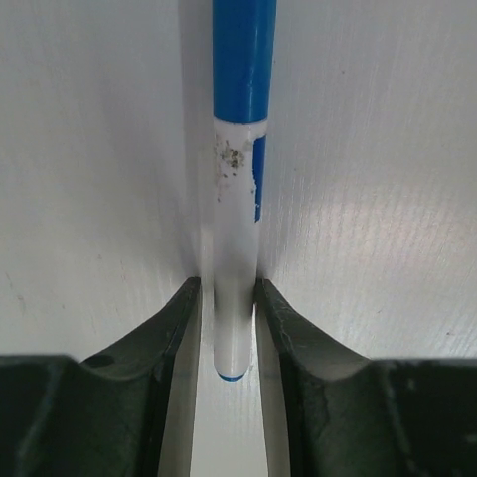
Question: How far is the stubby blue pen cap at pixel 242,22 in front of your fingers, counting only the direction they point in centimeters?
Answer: 1.4 cm

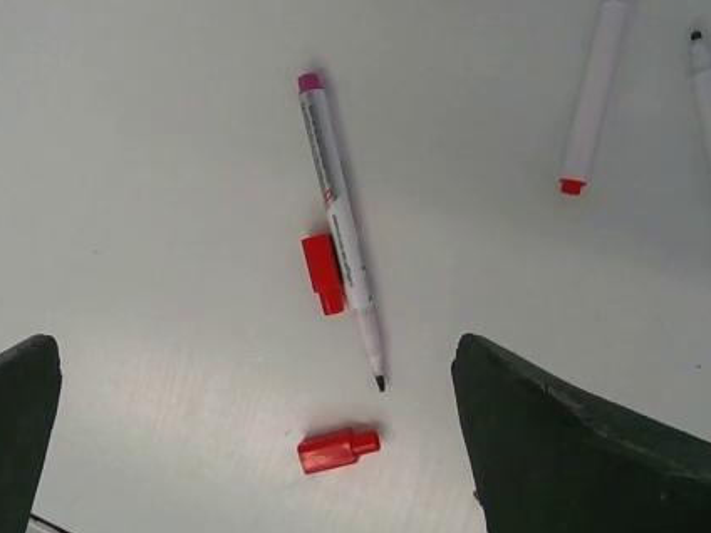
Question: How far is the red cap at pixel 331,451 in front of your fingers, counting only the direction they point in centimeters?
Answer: 3.2 cm

